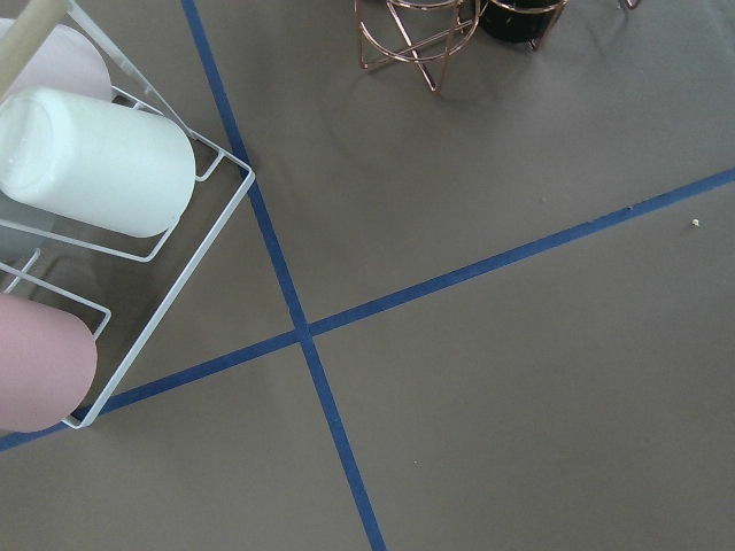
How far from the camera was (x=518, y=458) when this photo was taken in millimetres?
384

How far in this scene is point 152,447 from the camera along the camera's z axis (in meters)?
0.386

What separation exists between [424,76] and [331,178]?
0.110 m

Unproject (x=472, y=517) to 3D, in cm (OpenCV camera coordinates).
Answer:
(7.4, 16.9, 37.9)

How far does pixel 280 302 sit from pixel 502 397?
17.7 cm

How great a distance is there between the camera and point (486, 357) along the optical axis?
15.49 inches

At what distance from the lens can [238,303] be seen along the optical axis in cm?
39.9

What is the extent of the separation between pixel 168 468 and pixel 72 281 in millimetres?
157

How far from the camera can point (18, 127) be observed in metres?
0.252

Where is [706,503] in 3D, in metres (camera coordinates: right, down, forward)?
(0.242, 0.161, 0.379)

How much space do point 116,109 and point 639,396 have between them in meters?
0.390

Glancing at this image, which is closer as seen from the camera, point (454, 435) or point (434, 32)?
point (454, 435)

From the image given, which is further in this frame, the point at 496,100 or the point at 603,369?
the point at 496,100

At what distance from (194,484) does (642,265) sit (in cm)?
36.7

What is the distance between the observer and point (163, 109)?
0.387m

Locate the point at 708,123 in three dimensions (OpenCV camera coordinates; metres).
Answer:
(0.266, -0.122, 0.416)

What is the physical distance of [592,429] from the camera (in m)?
0.386

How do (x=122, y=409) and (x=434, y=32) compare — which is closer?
(x=122, y=409)

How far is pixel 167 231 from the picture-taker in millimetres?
400

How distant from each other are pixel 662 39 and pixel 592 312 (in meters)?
0.229

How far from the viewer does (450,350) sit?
394 mm
